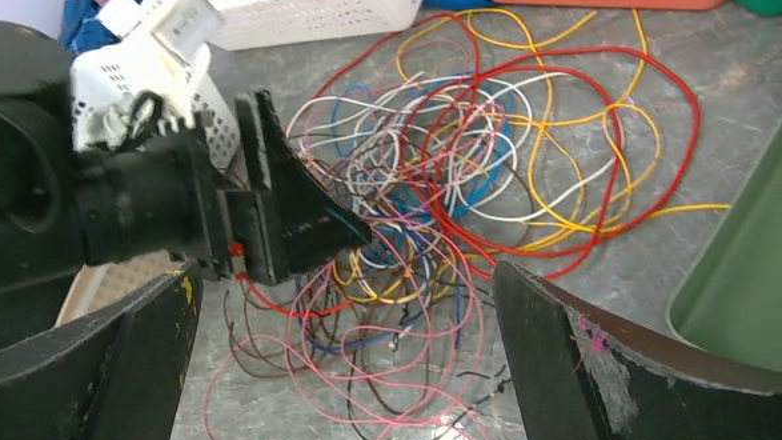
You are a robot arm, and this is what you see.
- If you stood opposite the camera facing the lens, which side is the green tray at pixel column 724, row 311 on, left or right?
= left
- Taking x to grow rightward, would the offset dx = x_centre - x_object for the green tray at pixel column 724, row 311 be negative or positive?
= negative
